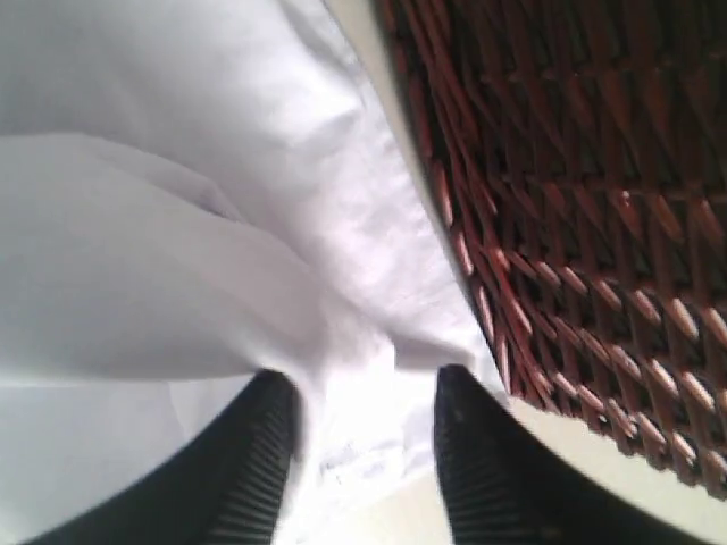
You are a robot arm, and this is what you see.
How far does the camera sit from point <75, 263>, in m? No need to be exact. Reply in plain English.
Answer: The z-distance from the camera to point <75, 263> is 0.17 m.
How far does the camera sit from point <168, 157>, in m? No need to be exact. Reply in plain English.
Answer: The z-distance from the camera to point <168, 157> is 0.20 m.
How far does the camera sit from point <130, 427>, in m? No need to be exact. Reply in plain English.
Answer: The z-distance from the camera to point <130, 427> is 0.20 m.
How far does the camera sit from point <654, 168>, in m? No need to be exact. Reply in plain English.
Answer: The z-distance from the camera to point <654, 168> is 0.17 m.
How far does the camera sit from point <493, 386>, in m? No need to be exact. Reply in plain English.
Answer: The z-distance from the camera to point <493, 386> is 0.32 m.
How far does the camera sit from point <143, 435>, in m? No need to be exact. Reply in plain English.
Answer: The z-distance from the camera to point <143, 435> is 0.20 m.
